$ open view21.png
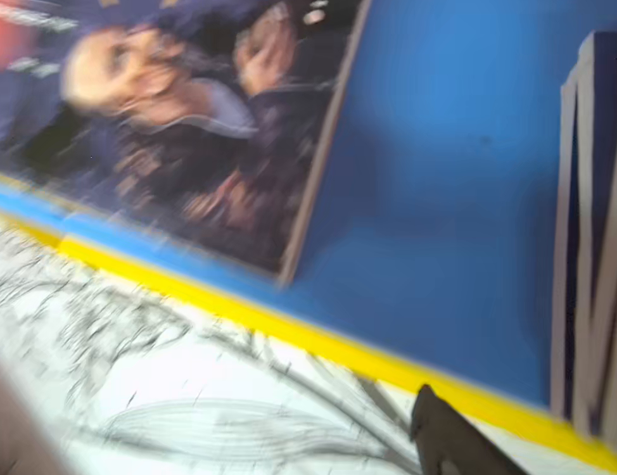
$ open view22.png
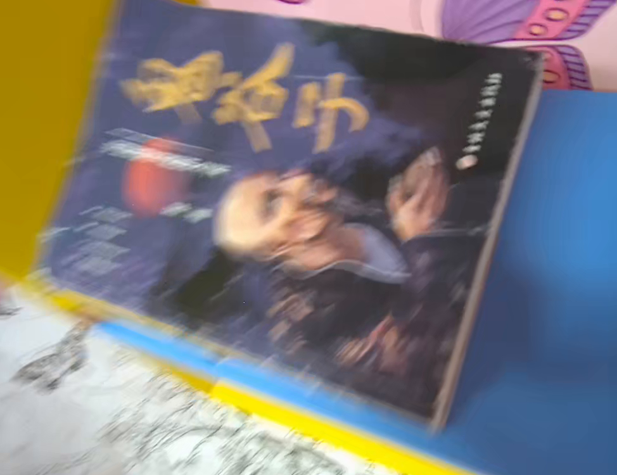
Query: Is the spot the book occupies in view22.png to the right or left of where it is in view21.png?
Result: right
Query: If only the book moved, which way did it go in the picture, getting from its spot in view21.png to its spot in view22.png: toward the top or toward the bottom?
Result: toward the bottom
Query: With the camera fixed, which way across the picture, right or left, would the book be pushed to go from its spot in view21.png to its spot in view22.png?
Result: right
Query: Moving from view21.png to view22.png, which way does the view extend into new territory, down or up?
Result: up
